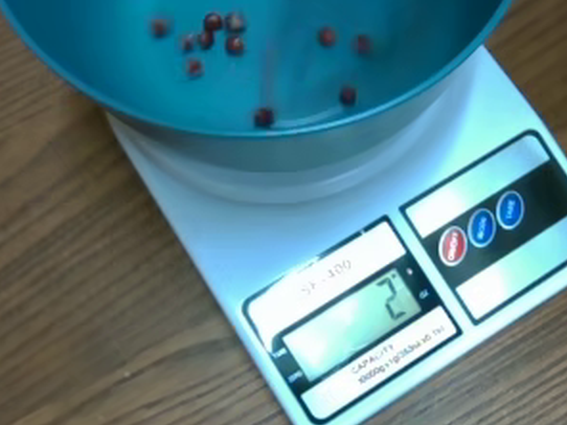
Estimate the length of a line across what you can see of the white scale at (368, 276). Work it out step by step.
Real size ≈ 15.0 cm
Edge pixels: (210, 288), (520, 94)
Apparent size = √((520 − 210)² + (288 − 94)²) = 366 px
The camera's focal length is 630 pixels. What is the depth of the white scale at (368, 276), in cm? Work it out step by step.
Depth = focal length × real size / apparent size = 630 × 15.0 / 366 = 25.8 cm
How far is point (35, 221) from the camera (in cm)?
26.4
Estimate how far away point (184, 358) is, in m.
0.253
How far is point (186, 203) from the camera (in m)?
0.244
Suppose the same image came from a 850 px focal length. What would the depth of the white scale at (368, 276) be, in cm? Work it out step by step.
Depth = focal length × real size / apparent size = 850 × 15.0 / 366 = 34.8 cm
